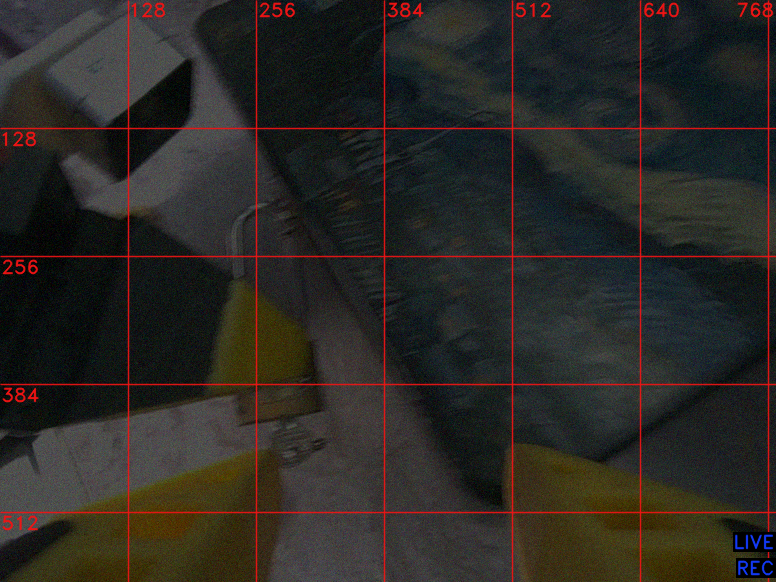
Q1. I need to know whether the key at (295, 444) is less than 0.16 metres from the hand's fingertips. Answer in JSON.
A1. {"result": true}

